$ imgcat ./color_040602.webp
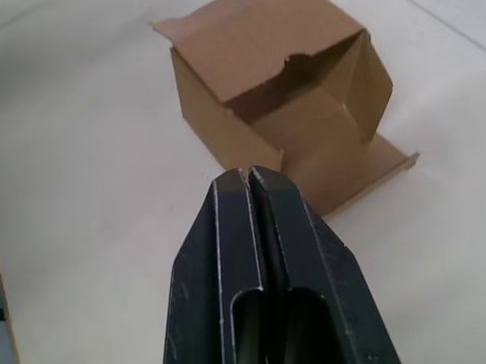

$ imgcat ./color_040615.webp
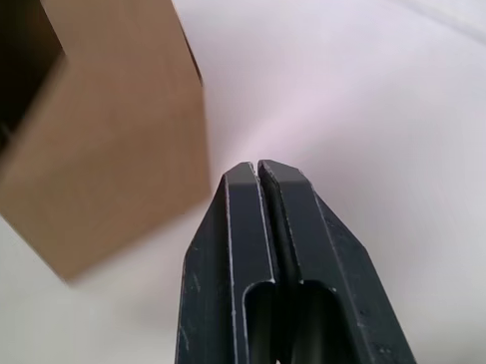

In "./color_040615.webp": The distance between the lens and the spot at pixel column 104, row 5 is 96 millimeters.
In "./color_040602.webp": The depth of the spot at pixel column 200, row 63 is 243 millimeters.
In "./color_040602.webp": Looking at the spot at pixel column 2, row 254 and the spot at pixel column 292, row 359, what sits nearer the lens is the spot at pixel column 292, row 359.
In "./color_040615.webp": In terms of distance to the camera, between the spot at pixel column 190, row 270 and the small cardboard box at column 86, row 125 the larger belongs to the small cardboard box at column 86, row 125.
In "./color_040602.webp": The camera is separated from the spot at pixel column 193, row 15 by 273 millimeters.
